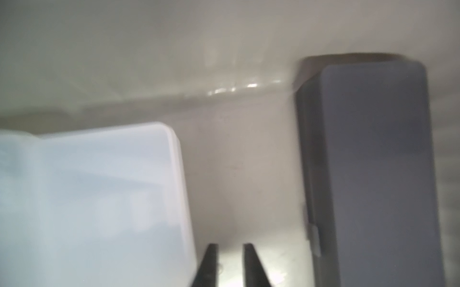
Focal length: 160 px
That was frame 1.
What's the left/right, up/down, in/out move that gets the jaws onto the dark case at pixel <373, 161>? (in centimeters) 9.2 centimetres right, then 3.6 centimetres up, then 2.7 centimetres forward
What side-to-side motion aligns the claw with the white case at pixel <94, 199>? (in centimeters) 7.3 centimetres left
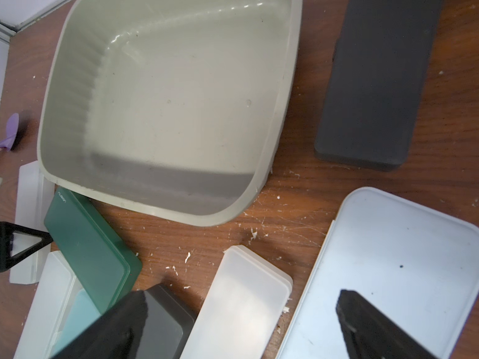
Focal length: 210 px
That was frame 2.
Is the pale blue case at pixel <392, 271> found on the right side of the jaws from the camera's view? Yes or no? yes
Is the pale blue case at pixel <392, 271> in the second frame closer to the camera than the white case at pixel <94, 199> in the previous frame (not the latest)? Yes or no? no
